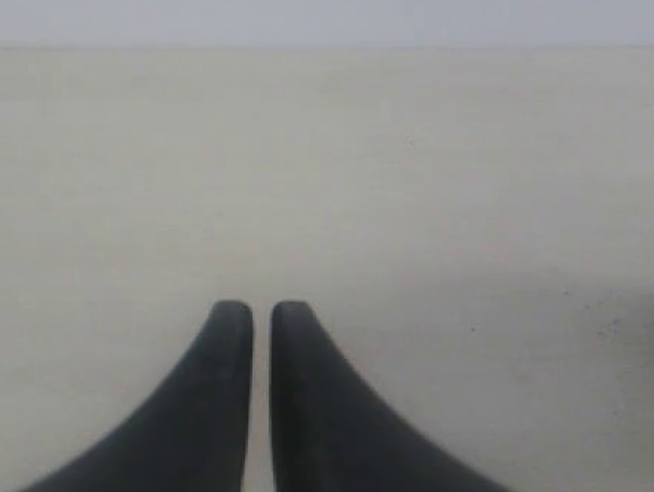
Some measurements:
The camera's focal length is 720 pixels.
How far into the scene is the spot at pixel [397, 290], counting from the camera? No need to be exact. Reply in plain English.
414 millimeters.
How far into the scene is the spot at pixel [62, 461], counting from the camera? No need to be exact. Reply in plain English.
315 millimeters.
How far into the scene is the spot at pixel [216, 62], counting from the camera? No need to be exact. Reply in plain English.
638 millimeters.
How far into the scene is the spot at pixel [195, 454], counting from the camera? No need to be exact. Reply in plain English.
71 millimeters.
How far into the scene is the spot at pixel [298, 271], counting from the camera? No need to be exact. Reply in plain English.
422 millimeters.
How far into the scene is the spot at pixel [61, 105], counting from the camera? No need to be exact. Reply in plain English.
559 millimeters.
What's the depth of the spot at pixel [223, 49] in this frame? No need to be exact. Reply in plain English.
That's 661 millimeters.
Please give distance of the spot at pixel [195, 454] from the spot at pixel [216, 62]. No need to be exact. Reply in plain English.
The distance is about 602 millimeters.
